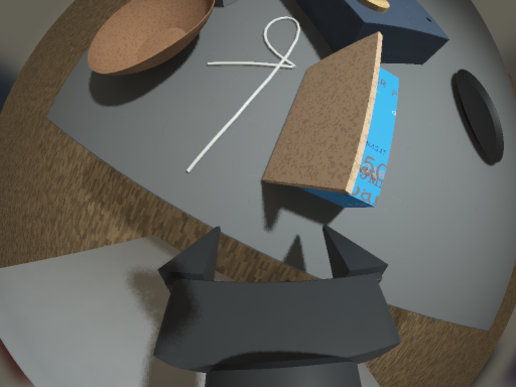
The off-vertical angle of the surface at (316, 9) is 0°.
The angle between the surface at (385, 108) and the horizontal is 0°.
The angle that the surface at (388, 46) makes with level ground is 90°.
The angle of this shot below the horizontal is 86°.
